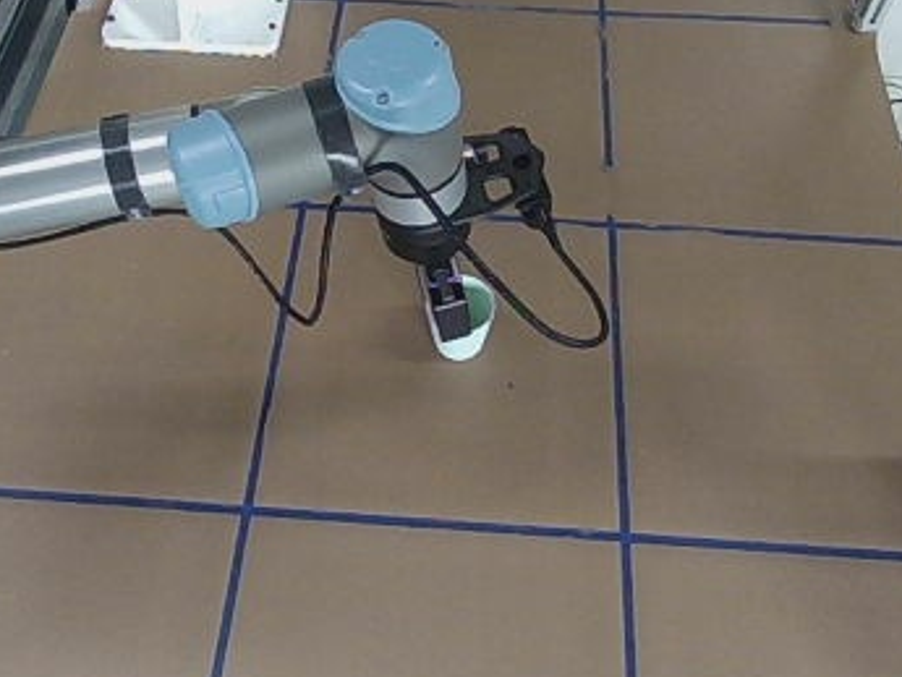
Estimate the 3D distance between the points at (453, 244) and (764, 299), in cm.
57.5
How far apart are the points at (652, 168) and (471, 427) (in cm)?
45.1
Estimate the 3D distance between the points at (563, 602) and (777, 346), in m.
0.404
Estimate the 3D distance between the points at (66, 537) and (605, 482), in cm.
57.1
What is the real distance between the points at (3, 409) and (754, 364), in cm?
86.0
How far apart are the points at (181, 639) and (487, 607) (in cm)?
30.3
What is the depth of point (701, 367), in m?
1.122
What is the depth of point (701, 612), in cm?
96.5
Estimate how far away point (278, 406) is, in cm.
109.1
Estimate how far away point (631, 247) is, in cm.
122.0
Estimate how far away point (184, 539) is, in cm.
100.6
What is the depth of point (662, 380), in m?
1.115
